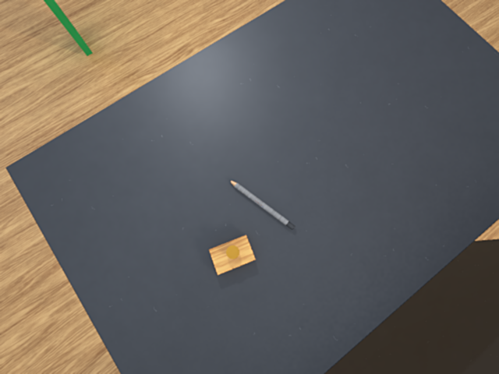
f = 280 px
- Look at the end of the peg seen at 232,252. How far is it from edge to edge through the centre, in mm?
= 22
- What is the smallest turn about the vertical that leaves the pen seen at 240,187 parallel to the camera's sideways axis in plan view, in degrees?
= 37
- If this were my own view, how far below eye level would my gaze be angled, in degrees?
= 76
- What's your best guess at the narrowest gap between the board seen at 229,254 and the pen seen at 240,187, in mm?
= 58
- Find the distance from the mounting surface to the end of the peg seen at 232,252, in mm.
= 11
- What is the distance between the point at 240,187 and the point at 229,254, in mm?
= 124
